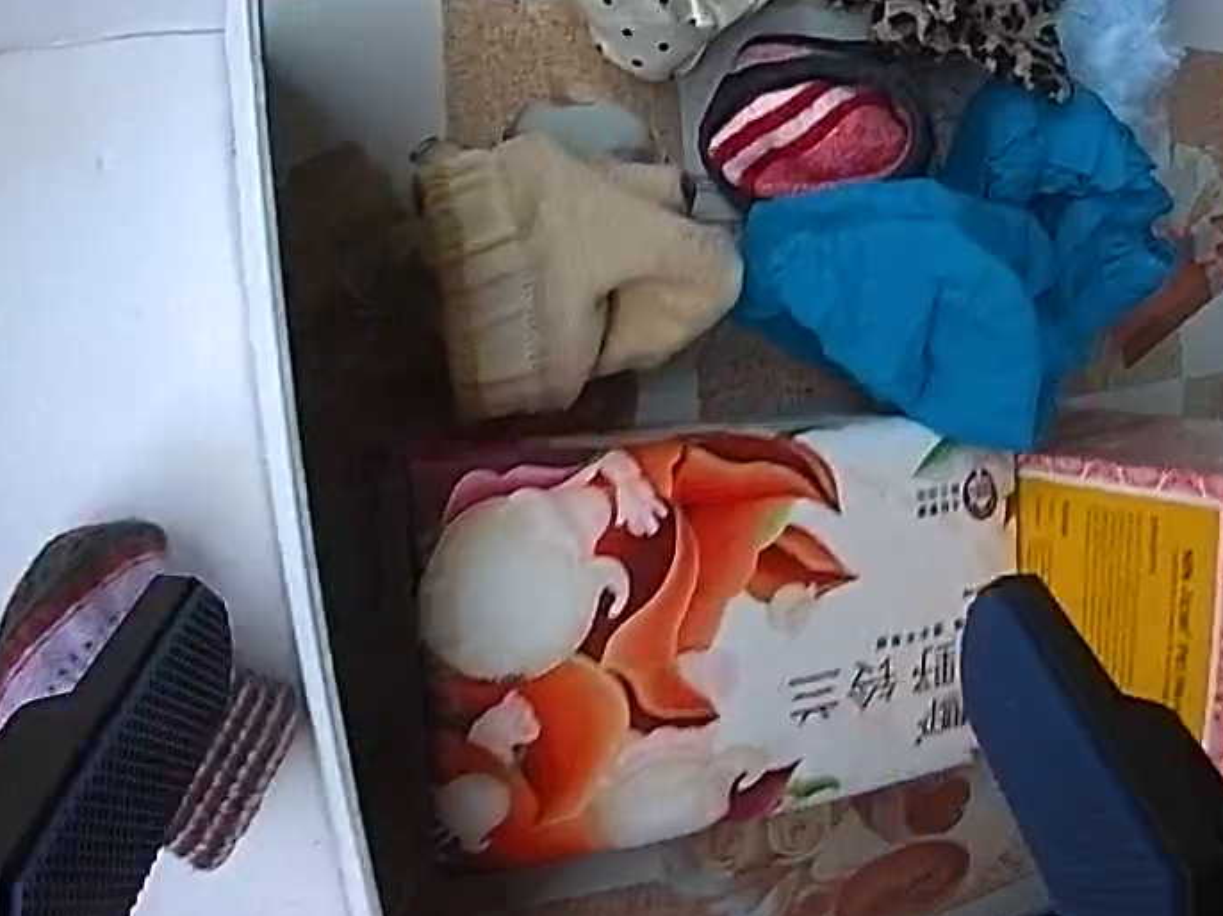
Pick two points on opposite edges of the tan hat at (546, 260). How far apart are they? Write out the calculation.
Real span ~ 6.0 cm
Opposite edges: (439, 289), (699, 220)
Apparent span = sqrt((699 - 439)**2 + (289 - 220)**2) = 269 px
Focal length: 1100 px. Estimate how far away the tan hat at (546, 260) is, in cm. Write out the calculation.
Distance = focal length * real span / apparent span = 1100 * 6.0 / 269 = 24.5 cm
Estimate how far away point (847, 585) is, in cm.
23.9
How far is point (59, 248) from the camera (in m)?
0.244
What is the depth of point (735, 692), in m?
0.228
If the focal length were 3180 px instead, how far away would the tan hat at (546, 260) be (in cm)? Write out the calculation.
Distance = focal length * real span / apparent span = 3180 * 6.0 / 269 = 70.9 cm
